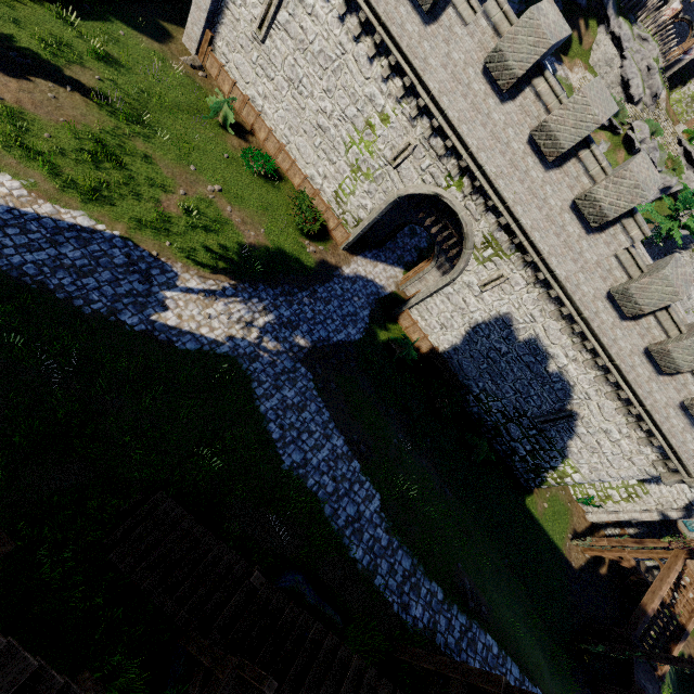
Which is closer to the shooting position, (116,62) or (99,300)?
(99,300)

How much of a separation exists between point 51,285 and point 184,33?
1618 cm

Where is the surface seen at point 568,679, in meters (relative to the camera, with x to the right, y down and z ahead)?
(10.88, 16.31, 17.03)

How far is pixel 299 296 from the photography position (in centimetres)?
1688

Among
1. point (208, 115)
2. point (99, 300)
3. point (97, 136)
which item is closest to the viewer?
point (99, 300)

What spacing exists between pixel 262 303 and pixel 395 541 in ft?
36.3

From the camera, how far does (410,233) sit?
25.6m

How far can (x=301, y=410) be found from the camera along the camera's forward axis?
14039 millimetres

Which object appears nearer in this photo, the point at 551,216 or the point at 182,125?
the point at 551,216

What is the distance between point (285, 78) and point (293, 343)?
518 inches

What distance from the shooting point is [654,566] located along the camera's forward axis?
28250 millimetres

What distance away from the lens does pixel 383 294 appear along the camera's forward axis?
21.2m

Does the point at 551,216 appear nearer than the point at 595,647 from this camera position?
Yes

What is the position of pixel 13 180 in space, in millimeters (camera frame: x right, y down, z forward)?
(-10713, -5348, 11148)

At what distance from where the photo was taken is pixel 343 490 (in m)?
13.1

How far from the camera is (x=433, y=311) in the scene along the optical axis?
19516 mm

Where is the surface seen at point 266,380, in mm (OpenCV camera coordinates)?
(-3234, 1324, 13891)

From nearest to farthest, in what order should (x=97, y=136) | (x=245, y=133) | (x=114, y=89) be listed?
(x=97, y=136)
(x=114, y=89)
(x=245, y=133)

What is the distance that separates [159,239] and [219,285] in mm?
2743

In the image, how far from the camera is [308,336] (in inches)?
640

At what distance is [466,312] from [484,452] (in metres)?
8.18

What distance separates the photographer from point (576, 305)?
49.9ft

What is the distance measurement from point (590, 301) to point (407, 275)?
10.5 m
